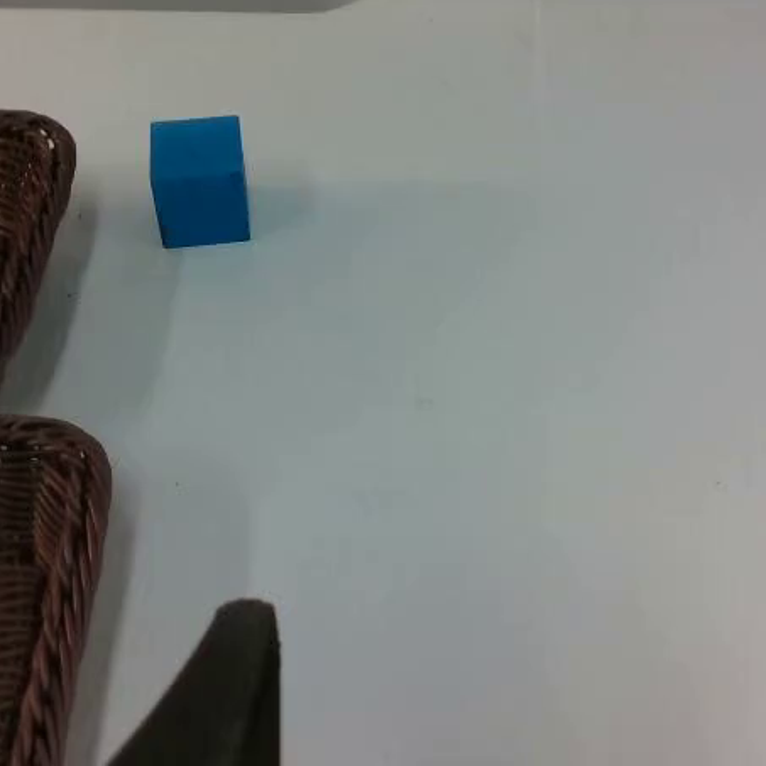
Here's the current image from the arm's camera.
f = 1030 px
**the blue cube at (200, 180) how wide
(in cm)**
about 5.0 cm

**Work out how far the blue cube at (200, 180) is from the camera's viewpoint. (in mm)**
about 540 mm

